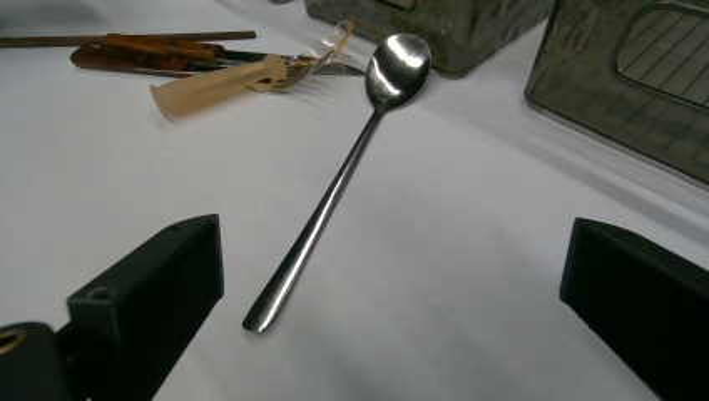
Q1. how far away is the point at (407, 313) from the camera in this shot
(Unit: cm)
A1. 13.2 cm

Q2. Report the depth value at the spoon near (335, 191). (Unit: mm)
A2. 171 mm

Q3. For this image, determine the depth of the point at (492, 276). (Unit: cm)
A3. 13.8 cm

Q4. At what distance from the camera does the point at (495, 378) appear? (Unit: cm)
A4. 11.6 cm

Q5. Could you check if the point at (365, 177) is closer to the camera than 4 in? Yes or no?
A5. no

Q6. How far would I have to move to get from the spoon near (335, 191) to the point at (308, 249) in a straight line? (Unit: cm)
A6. 3.3 cm

